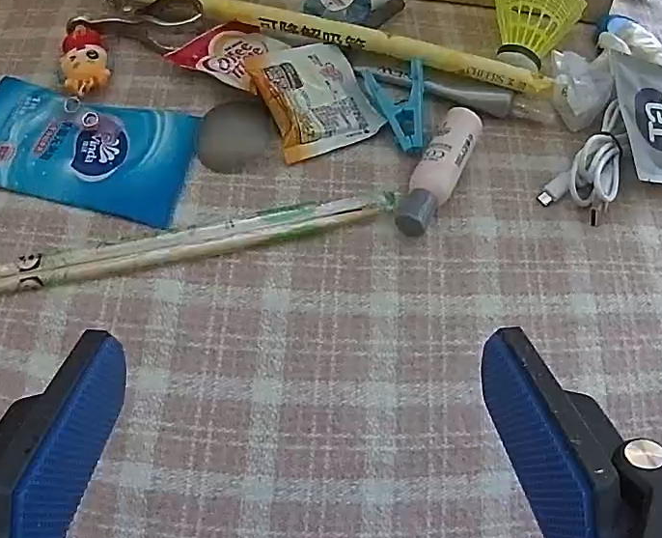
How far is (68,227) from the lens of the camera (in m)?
0.274

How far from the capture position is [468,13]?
36.4cm

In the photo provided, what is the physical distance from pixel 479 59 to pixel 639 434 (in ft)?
0.714

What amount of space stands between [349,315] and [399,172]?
8.4 cm

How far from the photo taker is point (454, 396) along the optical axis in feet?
0.847

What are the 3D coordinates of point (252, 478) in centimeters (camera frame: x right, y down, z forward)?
(-3.1, 8.7, 23.4)

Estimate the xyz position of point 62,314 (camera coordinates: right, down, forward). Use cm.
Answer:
(-12.3, 2.4, 25.5)

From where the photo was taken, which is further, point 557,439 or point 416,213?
point 416,213

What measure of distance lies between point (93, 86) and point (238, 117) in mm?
84

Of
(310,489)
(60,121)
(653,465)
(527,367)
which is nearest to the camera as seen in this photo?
(653,465)

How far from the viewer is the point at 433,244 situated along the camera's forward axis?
0.291 metres

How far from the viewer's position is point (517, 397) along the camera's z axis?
97 millimetres

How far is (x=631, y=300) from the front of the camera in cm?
28.7

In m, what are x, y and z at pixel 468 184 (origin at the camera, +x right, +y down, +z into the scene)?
(0.074, -0.044, 0.310)

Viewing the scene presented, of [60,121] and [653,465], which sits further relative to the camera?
[60,121]

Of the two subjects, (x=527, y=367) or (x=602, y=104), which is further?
(x=602, y=104)

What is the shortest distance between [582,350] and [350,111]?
17.1 cm

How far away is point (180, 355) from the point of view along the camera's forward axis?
10.01 inches

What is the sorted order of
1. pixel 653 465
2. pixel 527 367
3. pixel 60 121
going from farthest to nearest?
1. pixel 60 121
2. pixel 527 367
3. pixel 653 465

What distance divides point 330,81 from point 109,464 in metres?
0.220

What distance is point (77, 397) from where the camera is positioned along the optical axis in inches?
3.60

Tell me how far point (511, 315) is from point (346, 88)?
14.7 centimetres

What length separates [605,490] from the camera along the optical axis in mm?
72
